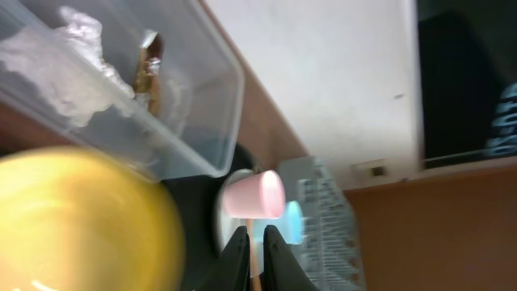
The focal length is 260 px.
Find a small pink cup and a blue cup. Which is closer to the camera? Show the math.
Small pink cup: at (254, 196), depth ≈ 39.3 cm
Blue cup: at (287, 223), depth ≈ 45.4 cm
Comparison: 39.3 < 45.4
Closer to the camera: small pink cup
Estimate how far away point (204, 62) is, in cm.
37.6
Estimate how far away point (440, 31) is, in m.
0.58
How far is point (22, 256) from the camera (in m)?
0.19
